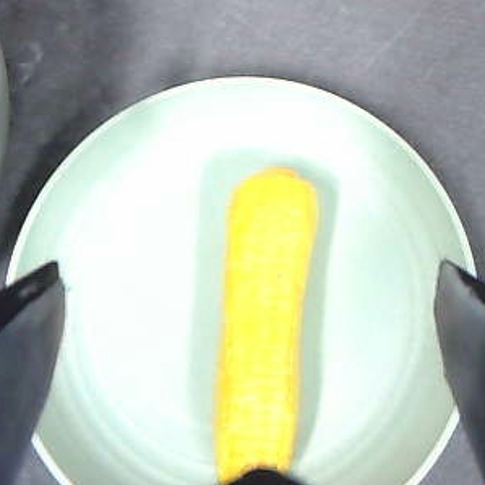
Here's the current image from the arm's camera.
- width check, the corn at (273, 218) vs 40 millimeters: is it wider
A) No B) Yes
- A
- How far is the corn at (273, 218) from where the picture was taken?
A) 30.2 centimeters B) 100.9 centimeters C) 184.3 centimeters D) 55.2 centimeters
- A
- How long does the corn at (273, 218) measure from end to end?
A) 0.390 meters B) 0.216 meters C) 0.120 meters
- C
